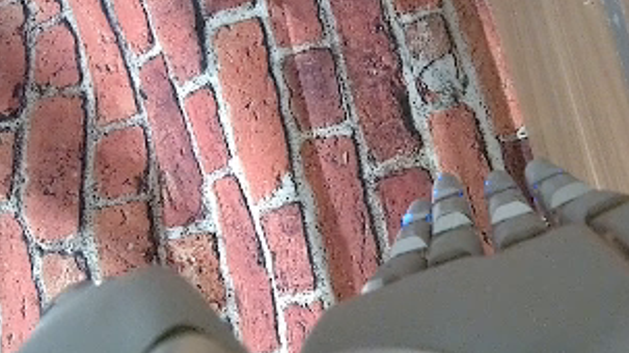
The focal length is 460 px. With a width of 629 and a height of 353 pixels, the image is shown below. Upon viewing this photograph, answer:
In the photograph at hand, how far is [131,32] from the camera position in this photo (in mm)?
590

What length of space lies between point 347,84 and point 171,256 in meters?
0.273

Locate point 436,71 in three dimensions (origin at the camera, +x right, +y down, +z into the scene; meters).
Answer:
(0.138, -0.108, 0.496)

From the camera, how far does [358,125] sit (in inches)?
19.49

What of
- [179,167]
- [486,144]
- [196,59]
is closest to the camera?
[486,144]

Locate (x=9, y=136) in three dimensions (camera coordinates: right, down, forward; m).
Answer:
(-0.355, -0.047, 0.599)

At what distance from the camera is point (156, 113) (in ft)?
1.946

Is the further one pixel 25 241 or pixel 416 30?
pixel 25 241

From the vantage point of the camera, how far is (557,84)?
34.0cm

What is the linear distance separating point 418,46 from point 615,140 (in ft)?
0.894

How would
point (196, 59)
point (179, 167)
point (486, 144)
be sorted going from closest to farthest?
1. point (486, 144)
2. point (196, 59)
3. point (179, 167)

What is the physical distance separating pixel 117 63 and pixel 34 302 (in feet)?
0.896

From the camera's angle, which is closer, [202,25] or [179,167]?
[202,25]

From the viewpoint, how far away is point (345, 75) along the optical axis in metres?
0.503

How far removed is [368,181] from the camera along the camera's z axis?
1.588 feet

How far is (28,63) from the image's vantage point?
650 millimetres

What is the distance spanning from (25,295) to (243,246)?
0.836ft

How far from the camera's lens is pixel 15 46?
0.659 m

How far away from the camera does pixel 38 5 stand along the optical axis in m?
0.667

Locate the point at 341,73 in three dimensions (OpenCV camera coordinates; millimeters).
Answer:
(33, -105, 505)

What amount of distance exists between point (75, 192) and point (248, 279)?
0.222 metres

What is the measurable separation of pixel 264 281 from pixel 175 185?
6.32 inches

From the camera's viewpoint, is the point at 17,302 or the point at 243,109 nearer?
the point at 243,109
